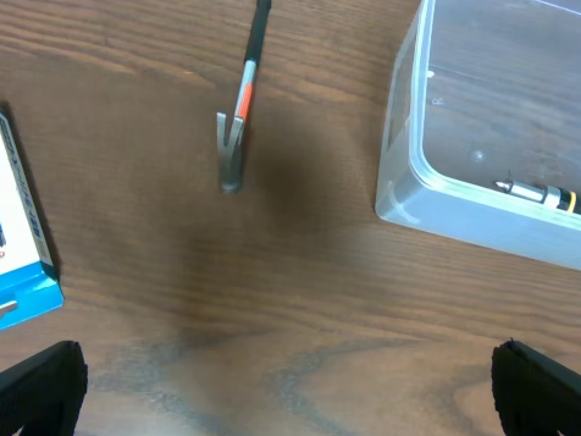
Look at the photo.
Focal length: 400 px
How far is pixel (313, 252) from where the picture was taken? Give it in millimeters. 286 millimeters
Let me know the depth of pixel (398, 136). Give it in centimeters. 25.9 centimeters
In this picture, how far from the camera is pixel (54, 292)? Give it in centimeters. 24.8 centimeters
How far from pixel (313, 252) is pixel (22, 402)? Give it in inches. 8.8 inches
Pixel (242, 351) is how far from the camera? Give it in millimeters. 258 millimeters
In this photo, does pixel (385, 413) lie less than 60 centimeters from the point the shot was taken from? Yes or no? Yes
